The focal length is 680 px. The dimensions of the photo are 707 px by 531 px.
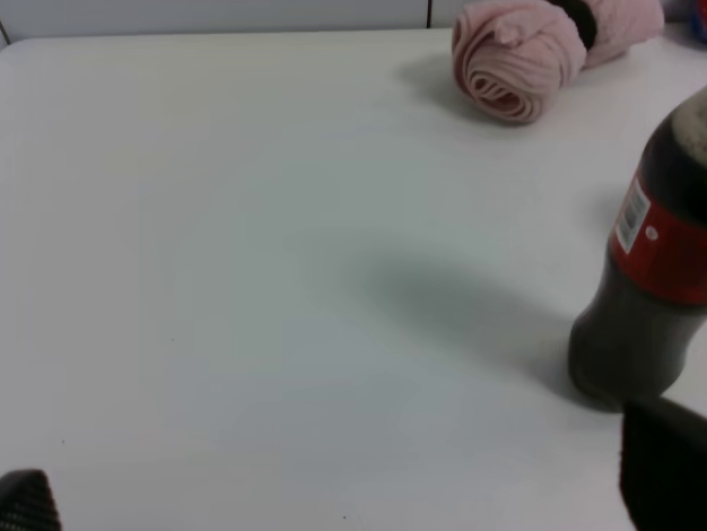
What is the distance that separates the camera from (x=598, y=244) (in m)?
0.498

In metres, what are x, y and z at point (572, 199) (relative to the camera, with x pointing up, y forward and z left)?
(0.051, 0.529, -0.167)

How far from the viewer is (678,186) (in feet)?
0.923

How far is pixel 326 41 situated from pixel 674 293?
46.8 centimetres

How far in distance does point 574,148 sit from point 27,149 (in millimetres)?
455

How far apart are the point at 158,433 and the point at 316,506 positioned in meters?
0.105

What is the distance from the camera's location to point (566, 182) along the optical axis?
54.1cm

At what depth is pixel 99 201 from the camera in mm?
539

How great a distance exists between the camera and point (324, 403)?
0.419 metres

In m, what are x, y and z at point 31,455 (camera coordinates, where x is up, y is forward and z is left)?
(-0.110, 0.402, 0.186)

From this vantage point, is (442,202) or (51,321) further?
(442,202)

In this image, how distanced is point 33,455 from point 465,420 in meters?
0.253

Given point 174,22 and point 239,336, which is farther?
point 174,22

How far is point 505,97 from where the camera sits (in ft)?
1.880

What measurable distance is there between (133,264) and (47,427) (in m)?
0.130

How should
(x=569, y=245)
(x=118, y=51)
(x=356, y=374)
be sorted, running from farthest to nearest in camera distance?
(x=118, y=51)
(x=569, y=245)
(x=356, y=374)

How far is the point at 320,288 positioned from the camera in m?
0.478

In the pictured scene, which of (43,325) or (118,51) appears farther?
(118,51)

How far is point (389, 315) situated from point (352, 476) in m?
0.114

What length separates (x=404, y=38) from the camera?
26.72 inches

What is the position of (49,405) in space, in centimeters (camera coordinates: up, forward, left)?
(-8.5, 42.4, 18.6)

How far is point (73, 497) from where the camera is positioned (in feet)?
1.265

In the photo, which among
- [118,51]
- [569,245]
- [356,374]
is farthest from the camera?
[118,51]
